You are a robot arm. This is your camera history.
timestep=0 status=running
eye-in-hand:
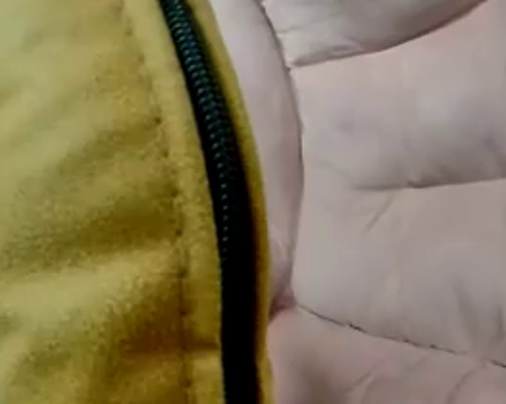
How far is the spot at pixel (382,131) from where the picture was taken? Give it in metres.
0.313 meters
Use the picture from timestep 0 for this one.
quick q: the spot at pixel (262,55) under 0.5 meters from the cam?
Yes
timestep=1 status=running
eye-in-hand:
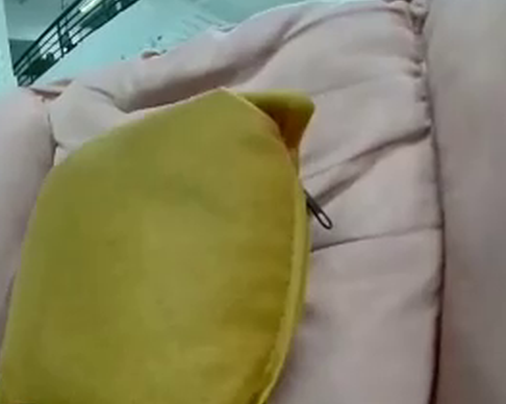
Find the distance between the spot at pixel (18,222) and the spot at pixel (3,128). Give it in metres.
0.128 meters
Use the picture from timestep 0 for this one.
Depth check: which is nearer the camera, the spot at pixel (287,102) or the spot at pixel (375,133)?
The spot at pixel (375,133)
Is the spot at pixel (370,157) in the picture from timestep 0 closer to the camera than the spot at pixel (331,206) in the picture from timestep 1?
No
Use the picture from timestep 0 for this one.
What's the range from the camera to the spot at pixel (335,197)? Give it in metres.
0.347 meters
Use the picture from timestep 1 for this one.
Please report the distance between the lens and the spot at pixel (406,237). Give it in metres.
0.191 meters
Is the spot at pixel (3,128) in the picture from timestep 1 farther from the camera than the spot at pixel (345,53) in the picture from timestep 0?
No
